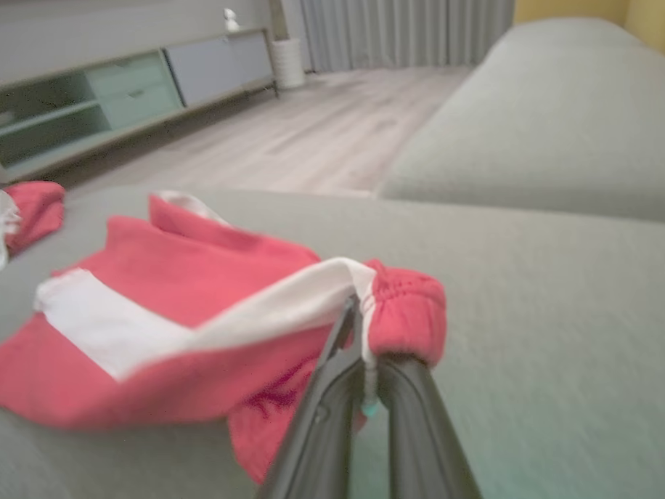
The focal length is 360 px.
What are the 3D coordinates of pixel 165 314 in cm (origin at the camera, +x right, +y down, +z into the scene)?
(-8.9, 3.5, 19.9)

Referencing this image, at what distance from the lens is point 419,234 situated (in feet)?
0.958

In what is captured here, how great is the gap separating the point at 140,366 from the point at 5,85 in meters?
2.032

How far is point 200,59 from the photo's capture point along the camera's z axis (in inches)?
91.60

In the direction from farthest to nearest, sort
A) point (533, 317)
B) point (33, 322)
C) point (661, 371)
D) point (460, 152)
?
point (460, 152) > point (33, 322) > point (533, 317) > point (661, 371)

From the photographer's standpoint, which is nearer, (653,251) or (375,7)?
(653,251)

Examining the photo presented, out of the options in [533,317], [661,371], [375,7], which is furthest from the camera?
[375,7]

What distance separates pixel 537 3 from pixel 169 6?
2.323m

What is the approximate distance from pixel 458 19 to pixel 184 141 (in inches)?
97.64

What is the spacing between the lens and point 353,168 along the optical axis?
1498 mm

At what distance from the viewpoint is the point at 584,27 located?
1439 mm

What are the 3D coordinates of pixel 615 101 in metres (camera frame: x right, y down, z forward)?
(0.466, -0.247, 0.555)

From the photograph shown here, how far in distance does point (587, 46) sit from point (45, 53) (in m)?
2.453

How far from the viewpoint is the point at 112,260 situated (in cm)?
26.1

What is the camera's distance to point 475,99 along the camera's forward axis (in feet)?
2.350

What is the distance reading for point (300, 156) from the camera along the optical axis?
171.7 centimetres

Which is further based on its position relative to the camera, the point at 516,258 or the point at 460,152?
the point at 460,152

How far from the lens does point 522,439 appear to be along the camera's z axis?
13.8cm

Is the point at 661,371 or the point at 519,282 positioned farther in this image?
the point at 519,282

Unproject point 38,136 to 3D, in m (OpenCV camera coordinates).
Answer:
(-1.424, -0.543, 1.869)

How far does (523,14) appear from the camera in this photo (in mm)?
2168

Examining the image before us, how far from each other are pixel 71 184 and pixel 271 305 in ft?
7.252

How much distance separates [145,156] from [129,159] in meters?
0.101
